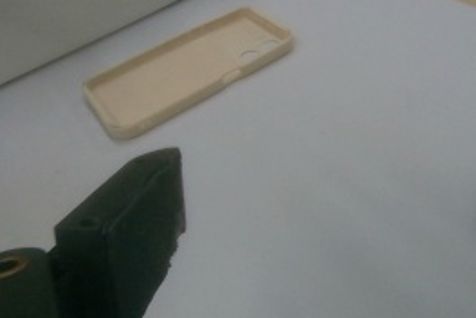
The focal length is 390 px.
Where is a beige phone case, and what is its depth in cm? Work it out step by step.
Location: (154, 85)
Endpoints: (96, 115), (280, 27)
Size in pixels = sqrt((280 - 96)^2 + (115 - 27)^2) = 204 px
Real size: about 17.1 cm
Depth = focal length * real size / size in pixels = 390 * 17.1 / 204 = 32.7 cm
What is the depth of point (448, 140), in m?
0.261
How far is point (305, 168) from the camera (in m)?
0.255
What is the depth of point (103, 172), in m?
0.266
